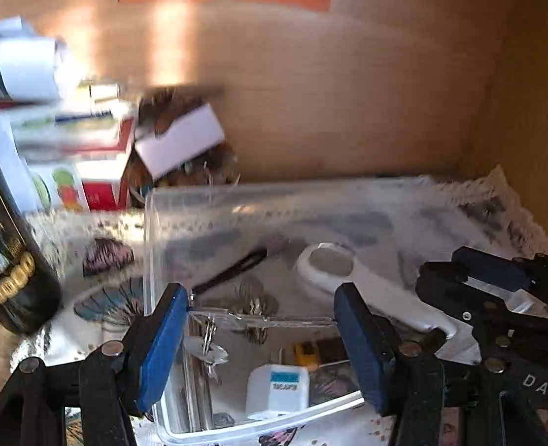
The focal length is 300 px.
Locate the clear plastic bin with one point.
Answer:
(243,429)

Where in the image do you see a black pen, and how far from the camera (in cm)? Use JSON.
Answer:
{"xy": [230, 272], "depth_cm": 24.1}

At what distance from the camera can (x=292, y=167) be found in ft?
1.24

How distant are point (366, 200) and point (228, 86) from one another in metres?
0.20

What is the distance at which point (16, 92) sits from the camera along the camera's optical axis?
5.03 inches

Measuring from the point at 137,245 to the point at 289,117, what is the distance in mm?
213

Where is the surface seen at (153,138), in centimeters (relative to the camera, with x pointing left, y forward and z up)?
(9.7, 22.4, 6.8)

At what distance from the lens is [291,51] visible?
0.906ft

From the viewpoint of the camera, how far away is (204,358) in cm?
18.1

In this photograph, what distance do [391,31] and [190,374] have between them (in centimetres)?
38.7

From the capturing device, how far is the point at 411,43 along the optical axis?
0.30m

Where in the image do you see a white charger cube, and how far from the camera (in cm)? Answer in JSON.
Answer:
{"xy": [277, 390], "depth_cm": 14.3}

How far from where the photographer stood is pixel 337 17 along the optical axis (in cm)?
25.9

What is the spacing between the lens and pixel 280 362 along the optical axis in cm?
18.8

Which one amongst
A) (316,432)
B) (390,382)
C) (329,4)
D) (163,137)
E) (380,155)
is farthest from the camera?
(380,155)

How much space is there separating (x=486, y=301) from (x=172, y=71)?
0.31 m

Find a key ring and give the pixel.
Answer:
[257, 319]

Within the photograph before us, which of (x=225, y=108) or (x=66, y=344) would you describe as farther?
(x=225, y=108)

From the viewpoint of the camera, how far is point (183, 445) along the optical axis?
0.294ft

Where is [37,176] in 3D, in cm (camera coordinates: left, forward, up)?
(16.7, 16.4, 3.1)

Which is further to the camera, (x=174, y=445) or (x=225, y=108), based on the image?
(x=225, y=108)
